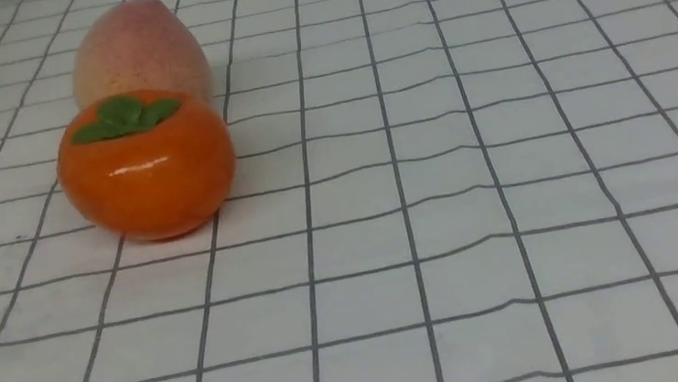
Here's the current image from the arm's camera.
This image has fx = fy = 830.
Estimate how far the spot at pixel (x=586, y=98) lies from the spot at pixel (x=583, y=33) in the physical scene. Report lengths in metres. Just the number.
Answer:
0.076
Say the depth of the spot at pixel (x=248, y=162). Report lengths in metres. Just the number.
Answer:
0.464
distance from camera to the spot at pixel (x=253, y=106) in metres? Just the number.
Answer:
0.515
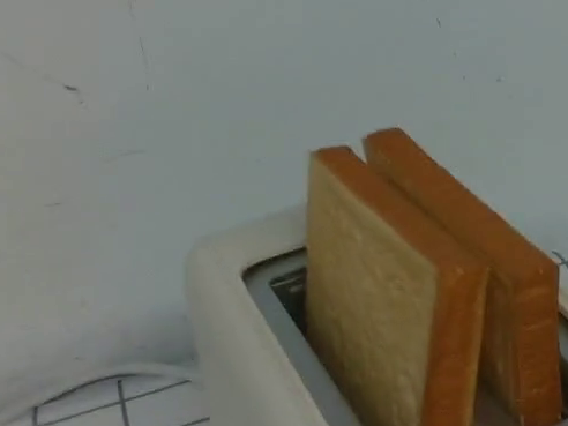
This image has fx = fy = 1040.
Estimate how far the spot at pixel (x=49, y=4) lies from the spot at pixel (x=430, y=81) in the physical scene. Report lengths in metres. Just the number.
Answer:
0.219
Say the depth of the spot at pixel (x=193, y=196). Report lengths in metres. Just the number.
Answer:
0.622
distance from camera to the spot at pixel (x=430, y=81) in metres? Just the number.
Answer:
0.621
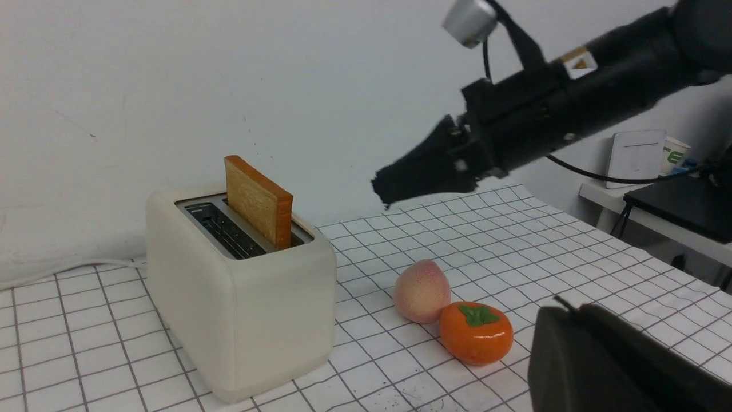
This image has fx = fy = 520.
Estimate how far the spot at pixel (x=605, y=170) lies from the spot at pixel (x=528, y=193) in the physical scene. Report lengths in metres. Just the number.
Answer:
0.279
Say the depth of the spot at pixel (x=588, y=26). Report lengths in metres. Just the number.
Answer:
1.051
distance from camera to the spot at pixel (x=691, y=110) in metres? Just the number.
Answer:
1.427
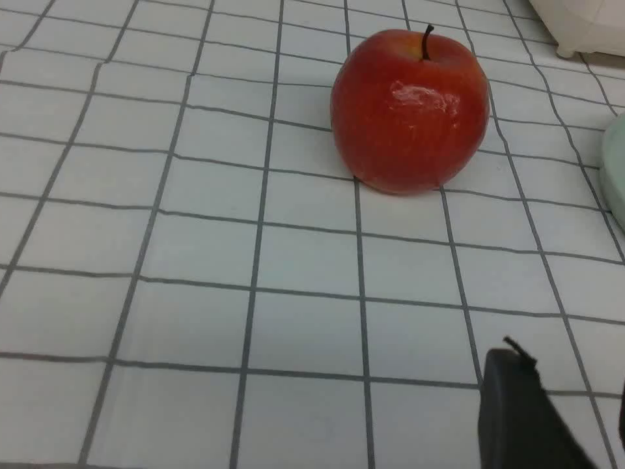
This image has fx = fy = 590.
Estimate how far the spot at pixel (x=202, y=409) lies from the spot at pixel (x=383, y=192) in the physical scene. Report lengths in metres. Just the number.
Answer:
0.144
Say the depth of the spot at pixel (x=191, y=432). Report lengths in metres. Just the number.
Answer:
0.197
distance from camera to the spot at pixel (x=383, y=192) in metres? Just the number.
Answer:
0.297
